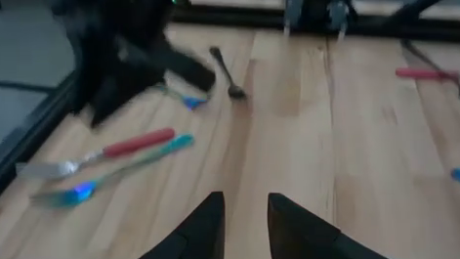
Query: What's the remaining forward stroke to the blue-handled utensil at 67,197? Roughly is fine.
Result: That'd be 0.23 m.
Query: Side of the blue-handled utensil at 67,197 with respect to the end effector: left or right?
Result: Left, that's it.
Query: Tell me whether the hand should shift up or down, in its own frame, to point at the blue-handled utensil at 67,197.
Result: It's down.
